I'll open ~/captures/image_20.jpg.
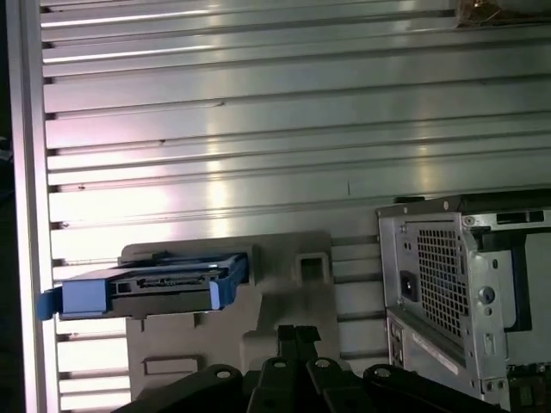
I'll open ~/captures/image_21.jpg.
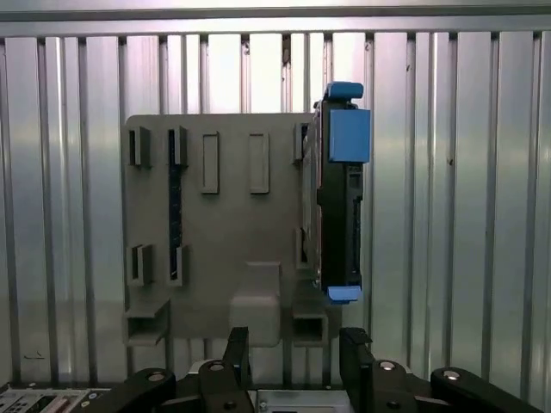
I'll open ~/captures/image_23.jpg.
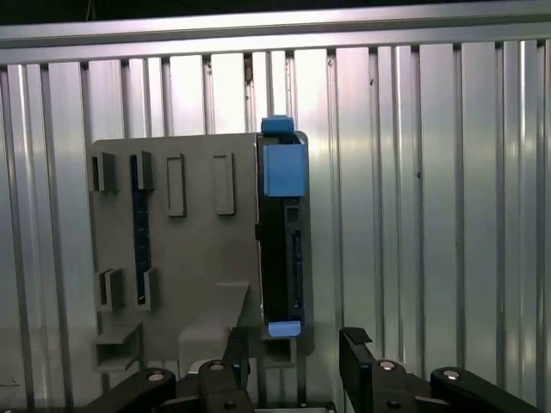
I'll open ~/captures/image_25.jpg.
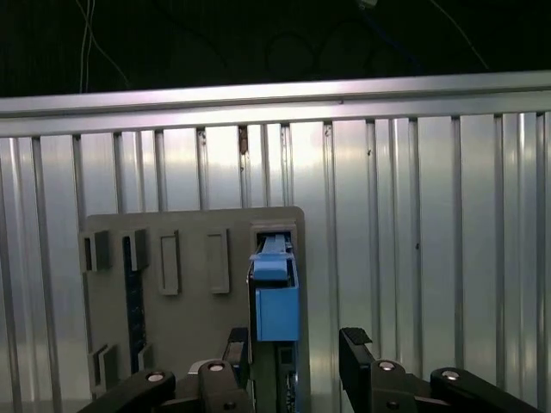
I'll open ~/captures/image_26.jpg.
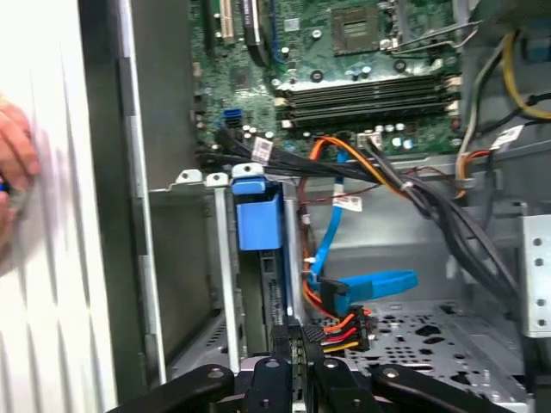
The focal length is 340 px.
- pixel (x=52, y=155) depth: 38.3 centimeters
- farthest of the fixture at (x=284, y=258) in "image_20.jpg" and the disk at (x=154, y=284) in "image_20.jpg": the fixture
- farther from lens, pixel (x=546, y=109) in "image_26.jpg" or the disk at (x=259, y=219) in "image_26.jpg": pixel (x=546, y=109) in "image_26.jpg"
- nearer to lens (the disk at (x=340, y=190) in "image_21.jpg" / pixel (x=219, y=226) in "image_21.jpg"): the disk at (x=340, y=190) in "image_21.jpg"
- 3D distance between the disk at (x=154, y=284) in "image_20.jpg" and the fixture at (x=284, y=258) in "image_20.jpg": 17.0 centimeters
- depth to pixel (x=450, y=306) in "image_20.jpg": 23.9 centimeters
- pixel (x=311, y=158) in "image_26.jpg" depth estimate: 28.1 centimeters
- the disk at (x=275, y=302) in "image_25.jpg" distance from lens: 16.6 centimeters
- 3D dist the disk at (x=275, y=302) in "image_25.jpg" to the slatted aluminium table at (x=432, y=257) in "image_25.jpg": 22.0 centimeters
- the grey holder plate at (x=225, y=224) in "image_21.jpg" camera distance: 32.9 centimeters
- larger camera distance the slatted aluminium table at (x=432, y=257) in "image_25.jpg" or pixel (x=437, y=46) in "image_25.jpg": pixel (x=437, y=46) in "image_25.jpg"
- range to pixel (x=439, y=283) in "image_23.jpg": 33.6 centimeters
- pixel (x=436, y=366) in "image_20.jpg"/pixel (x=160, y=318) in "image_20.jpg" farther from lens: pixel (x=160, y=318) in "image_20.jpg"
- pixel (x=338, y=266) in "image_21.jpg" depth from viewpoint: 18.0 centimeters
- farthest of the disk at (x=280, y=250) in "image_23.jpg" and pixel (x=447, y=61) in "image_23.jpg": pixel (x=447, y=61) in "image_23.jpg"
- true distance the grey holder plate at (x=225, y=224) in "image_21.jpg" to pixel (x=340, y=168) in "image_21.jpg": 17.5 centimeters
